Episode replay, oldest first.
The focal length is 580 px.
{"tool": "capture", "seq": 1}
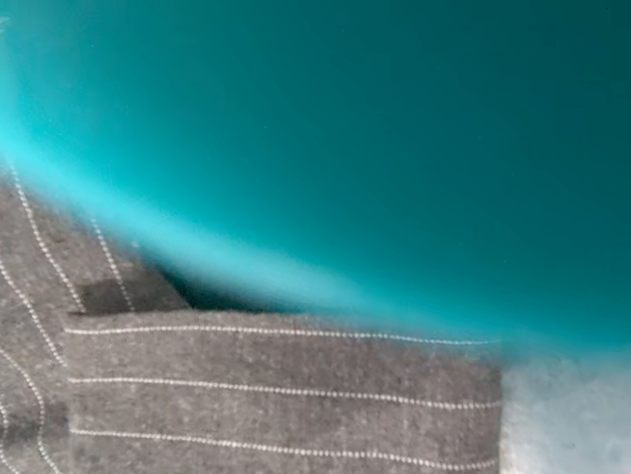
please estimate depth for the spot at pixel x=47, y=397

146 mm

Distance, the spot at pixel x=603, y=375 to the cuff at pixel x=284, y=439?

67 mm

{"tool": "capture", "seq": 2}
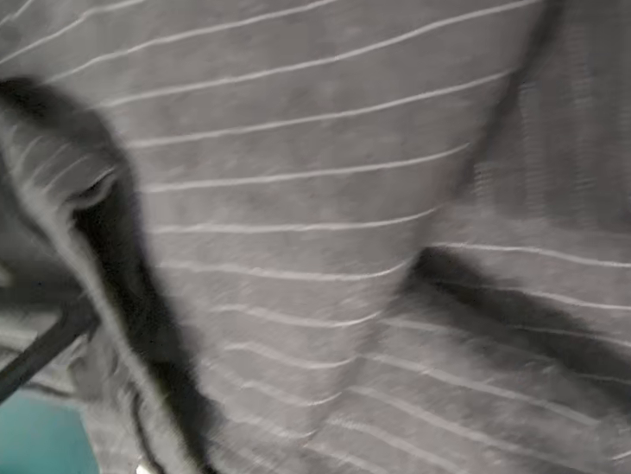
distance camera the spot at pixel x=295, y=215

148 mm

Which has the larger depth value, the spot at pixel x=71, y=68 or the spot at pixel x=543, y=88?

The spot at pixel x=71, y=68

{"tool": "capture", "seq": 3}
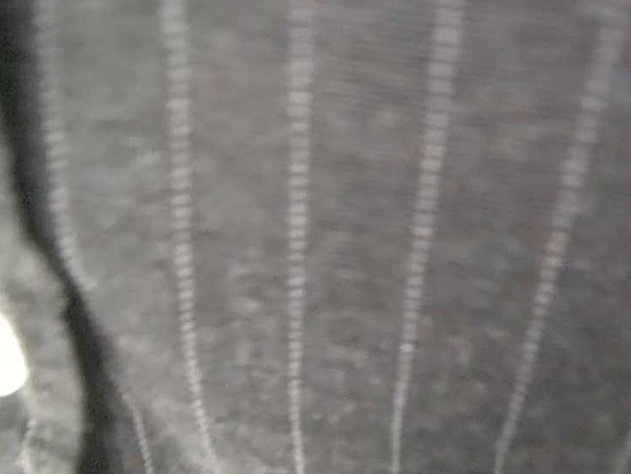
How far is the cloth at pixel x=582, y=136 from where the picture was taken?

54 mm

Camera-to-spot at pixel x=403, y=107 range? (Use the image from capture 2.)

126 mm

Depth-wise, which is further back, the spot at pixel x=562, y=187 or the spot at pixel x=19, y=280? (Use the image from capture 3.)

The spot at pixel x=19, y=280

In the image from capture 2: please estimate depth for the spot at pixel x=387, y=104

128 mm

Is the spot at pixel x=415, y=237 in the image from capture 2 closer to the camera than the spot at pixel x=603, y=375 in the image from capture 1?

No

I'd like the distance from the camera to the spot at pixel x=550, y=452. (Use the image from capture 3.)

70 mm

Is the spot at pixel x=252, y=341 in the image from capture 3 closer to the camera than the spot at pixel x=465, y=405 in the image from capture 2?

Yes

